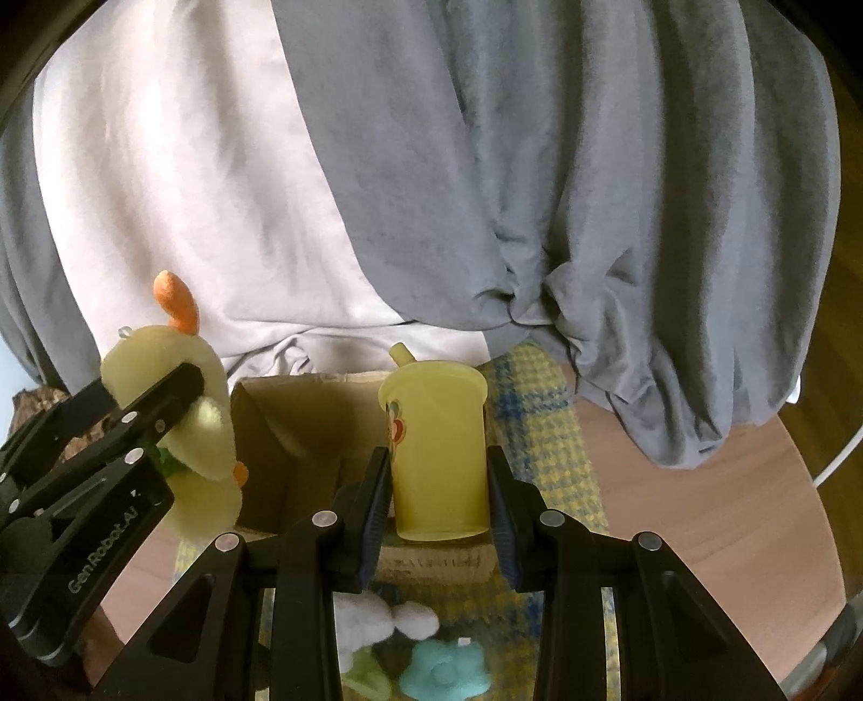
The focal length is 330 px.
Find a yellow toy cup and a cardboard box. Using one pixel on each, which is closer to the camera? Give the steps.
Yellow toy cup: at (432, 403), depth ≈ 11.0 cm
Cardboard box: at (307, 432), depth ≈ 33.5 cm
Depths: 11.0 < 33.5
Answer: yellow toy cup
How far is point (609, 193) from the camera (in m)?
0.240
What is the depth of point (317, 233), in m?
0.381
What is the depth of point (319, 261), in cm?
39.8
